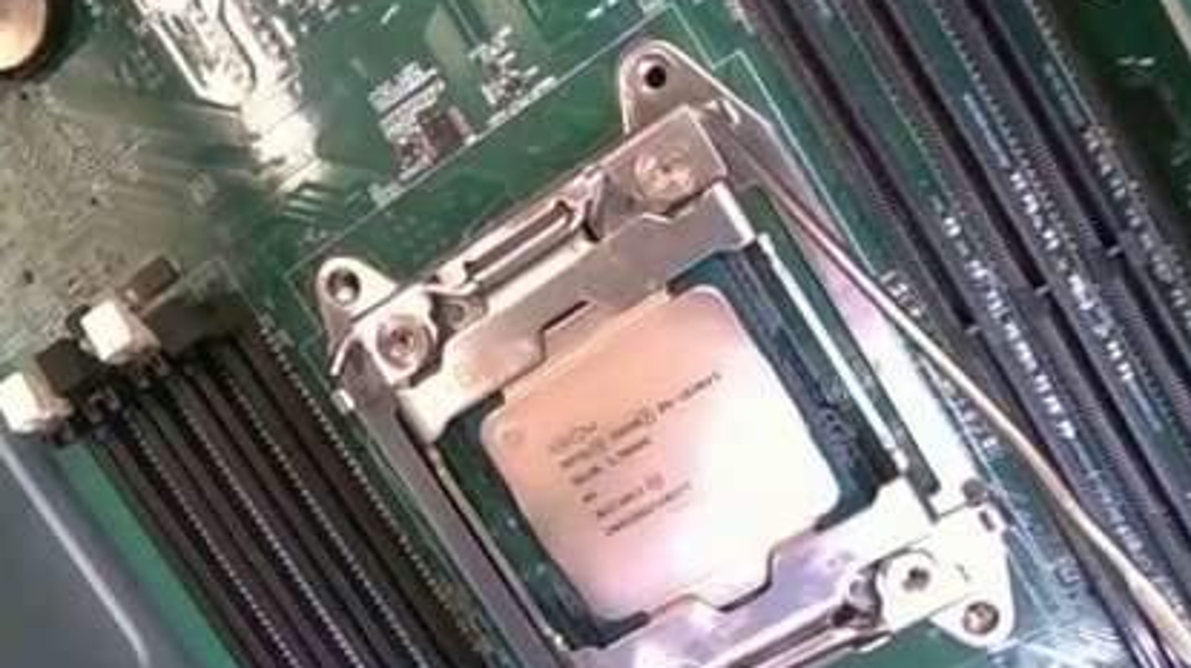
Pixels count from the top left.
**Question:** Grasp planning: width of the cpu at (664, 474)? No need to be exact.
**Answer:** 0.04 m wide.

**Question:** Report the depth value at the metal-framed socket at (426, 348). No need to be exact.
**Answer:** Looks like 0.17 m.

